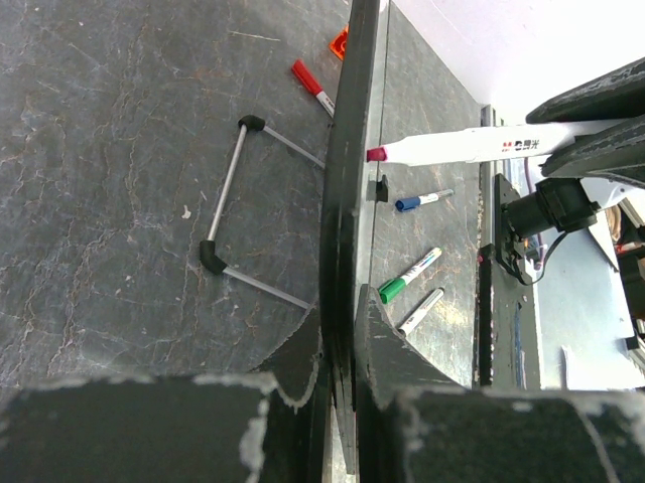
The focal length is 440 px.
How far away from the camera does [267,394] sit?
0.130 feet

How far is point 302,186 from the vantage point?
1.336ft

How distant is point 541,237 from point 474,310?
32.8 centimetres

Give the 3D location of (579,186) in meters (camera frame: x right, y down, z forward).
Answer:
(0.350, -0.075, 0.569)

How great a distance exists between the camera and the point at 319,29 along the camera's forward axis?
21.05 inches

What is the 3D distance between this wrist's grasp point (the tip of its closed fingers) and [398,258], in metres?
0.327

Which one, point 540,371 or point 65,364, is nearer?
point 65,364

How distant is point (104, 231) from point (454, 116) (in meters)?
0.607

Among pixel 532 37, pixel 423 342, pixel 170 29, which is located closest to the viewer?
pixel 170 29

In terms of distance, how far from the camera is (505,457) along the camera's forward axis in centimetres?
3.0

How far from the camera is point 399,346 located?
3.74 inches

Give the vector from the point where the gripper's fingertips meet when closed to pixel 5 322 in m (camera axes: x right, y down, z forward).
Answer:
(-0.166, 0.022, 0.078)

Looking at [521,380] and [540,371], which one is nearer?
[521,380]

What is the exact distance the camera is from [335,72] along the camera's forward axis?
1.712 feet

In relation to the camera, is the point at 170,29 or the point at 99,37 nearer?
the point at 99,37

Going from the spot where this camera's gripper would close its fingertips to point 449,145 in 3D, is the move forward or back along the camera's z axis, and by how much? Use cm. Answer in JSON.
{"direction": "back", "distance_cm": 3.1}

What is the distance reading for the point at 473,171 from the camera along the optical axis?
0.689 m

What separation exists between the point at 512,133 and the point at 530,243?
65.7 centimetres

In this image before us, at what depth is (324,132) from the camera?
18.21 inches

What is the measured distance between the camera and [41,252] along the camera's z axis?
24.9 centimetres

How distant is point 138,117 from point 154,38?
0.273ft

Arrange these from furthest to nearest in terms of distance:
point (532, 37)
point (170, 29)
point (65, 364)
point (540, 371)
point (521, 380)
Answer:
point (532, 37)
point (540, 371)
point (521, 380)
point (170, 29)
point (65, 364)

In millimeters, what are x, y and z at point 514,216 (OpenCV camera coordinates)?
(300, -39, 662)

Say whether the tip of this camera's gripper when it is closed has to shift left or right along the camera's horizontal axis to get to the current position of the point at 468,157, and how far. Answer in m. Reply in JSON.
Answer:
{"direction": "right", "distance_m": 0.034}

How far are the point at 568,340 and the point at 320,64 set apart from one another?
57.7 centimetres

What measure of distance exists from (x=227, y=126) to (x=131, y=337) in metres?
0.193

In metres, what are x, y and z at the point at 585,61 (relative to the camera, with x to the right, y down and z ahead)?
(0.479, -0.329, 0.763)
